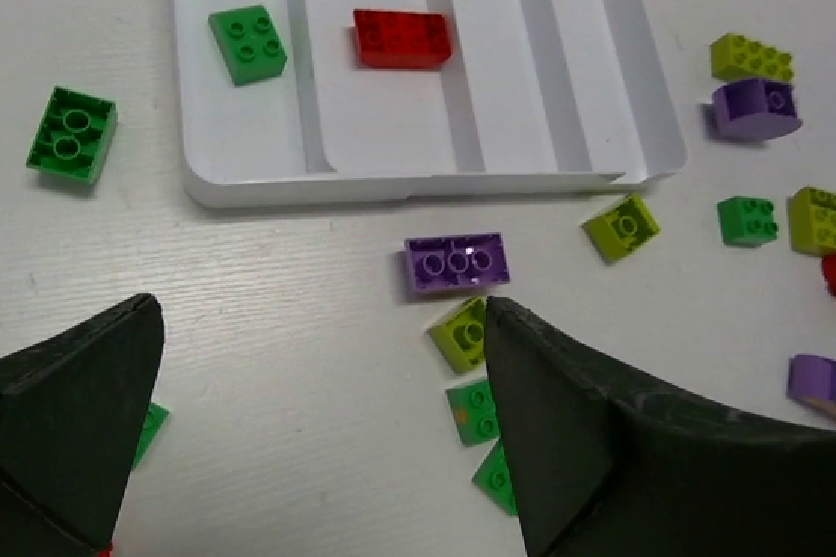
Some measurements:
### If pixel rows were numbered from the bottom of the photo upward, which of the red brick at <402, 38> or the yellow-green brick at <620, 225> would sit on a higher-numbered row?
[1] the yellow-green brick [2] the red brick
2

### A vertical line sweeps across the photo from left to right. Which does it reach last, the green brick at <248, 43> or the yellow-green brick at <620, 225>?
[1] the green brick [2] the yellow-green brick
2

### Suppose the image were accidentally flipped left-to-right. On which side of centre would the green brick at <248, 43> then be, right or left?
[1] right [2] left
1

### Once the picture is rotated 180 degrees, which would have the smaller top-origin y pixel value, the yellow-green brick at <620, 225> or the red brick at <402, 38>?
[1] the yellow-green brick [2] the red brick
1

